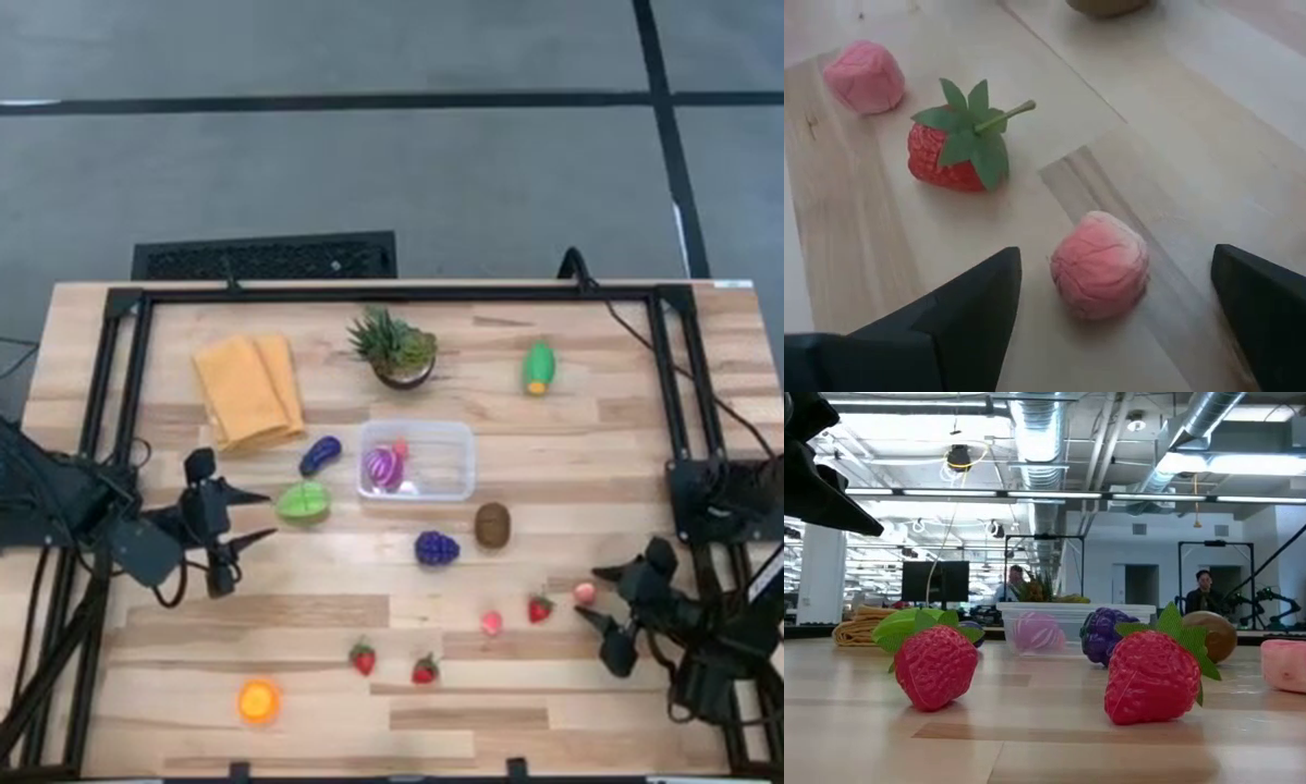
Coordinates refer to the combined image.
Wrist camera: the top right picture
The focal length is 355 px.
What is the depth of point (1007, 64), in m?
0.181
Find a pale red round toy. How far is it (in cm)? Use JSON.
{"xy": [1101, 265], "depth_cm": 9.6}
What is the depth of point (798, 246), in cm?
13.5
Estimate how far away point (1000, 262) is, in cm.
9.2
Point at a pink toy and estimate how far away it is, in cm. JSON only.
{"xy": [865, 76], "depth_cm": 15.0}
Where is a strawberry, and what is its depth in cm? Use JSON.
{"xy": [959, 154], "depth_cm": 11.9}
